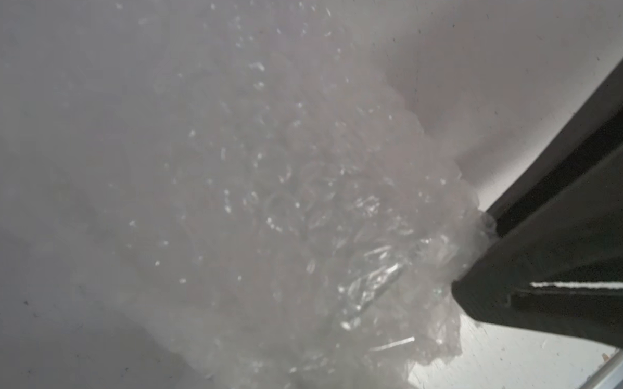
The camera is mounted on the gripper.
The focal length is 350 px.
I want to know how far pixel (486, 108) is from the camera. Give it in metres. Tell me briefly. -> It's roughly 0.183 m from the lens.
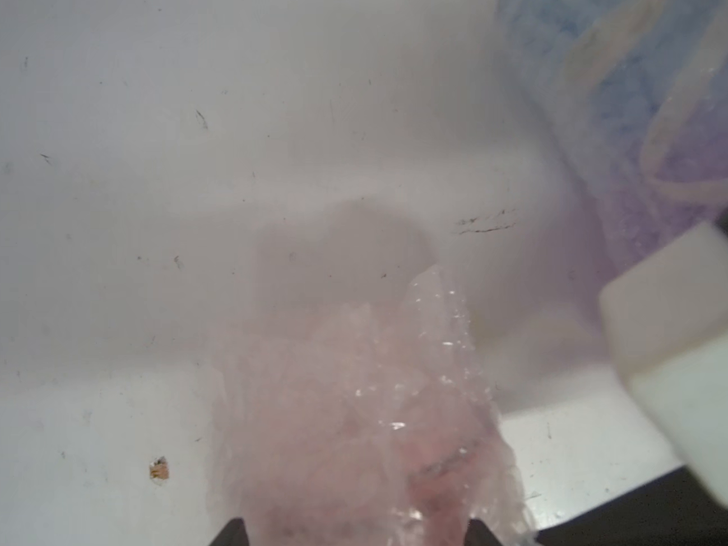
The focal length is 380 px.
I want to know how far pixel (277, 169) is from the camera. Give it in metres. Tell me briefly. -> It's roughly 0.191 m from the lens.
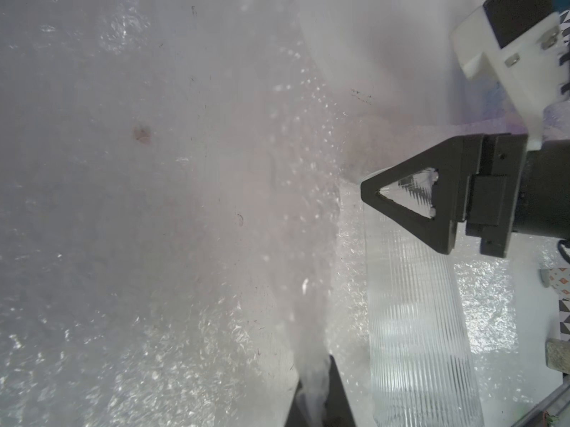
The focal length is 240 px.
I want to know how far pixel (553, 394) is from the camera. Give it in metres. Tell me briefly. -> It's roughly 0.440 m from the lens.
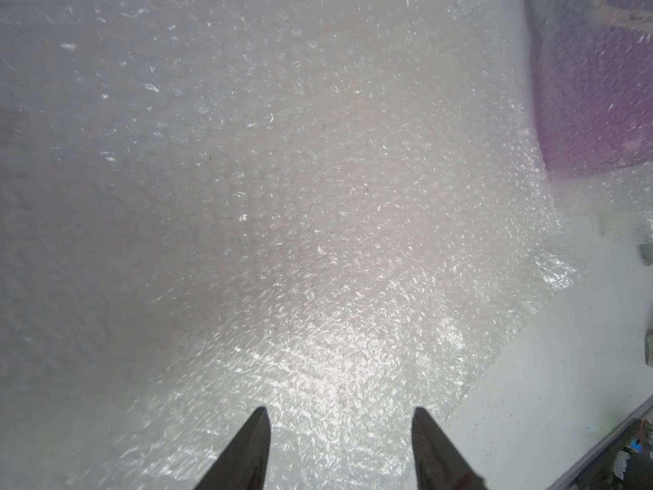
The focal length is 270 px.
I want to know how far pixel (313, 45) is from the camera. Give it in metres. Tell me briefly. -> It's roughly 0.176 m from the lens.
